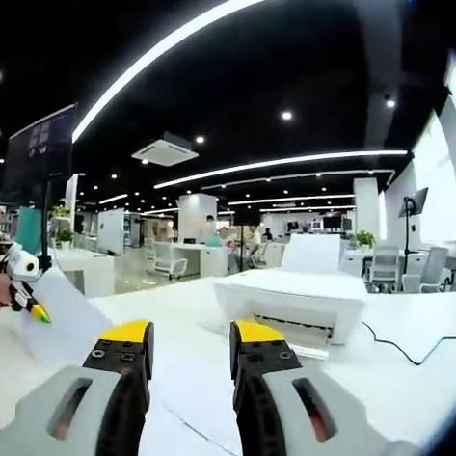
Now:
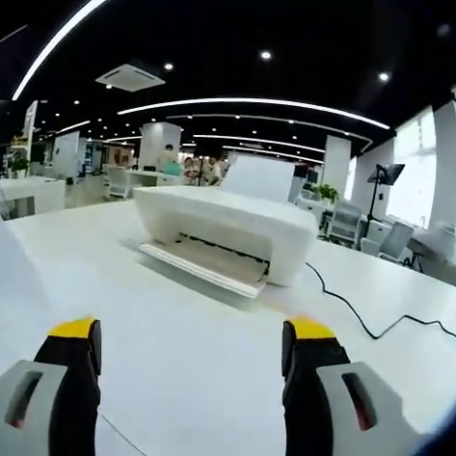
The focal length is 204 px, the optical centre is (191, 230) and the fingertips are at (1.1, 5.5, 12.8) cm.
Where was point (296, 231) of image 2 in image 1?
[353, 301]
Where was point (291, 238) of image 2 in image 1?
[349, 307]
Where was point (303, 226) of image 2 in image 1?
[358, 297]
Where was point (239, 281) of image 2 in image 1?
[310, 347]
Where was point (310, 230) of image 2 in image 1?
[364, 299]
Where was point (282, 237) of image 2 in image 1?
[344, 309]
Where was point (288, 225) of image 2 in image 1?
[348, 299]
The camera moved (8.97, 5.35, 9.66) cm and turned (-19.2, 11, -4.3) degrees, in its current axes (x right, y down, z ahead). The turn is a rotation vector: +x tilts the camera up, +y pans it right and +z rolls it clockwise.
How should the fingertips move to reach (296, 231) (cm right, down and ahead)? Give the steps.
Same point in image 1: (353, 301)
Lens distortion: too large to triangulate
Estimated depth: about 29.4 cm
Right of the camera: about 16.7 cm
Down from the camera: about 0.2 cm
From the fingertips = (right, down, depth) - fingertips = (16.7, 0.2, 29.4) - (1.1, 5.5, 12.8) = (15.6, -5.3, 16.6) cm
Would closing now pinch that exact spot? no
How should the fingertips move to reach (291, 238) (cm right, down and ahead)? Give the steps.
Same point in image 1: (349, 307)
Lens distortion: too large to triangulate
Estimated depth: about 30.4 cm
Right of the camera: about 16.3 cm
Down from the camera: about 1.3 cm
From the fingertips = (right, down, depth) - fingertips = (16.3, 1.3, 30.4) - (1.1, 5.5, 12.8) = (15.2, -4.2, 17.6) cm
Would closing now pinch that exact spot? no
